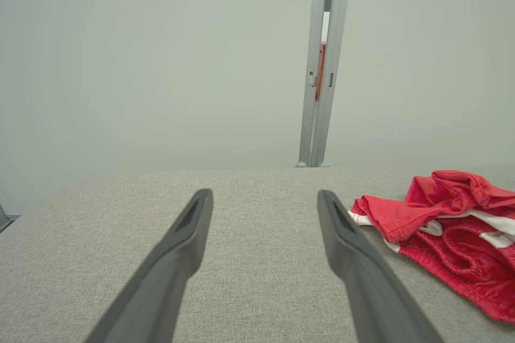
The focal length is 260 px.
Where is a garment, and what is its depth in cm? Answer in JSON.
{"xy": [490, 241], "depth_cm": 23.7}
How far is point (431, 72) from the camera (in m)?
0.69
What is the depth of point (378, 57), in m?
0.67
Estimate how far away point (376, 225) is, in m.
0.29
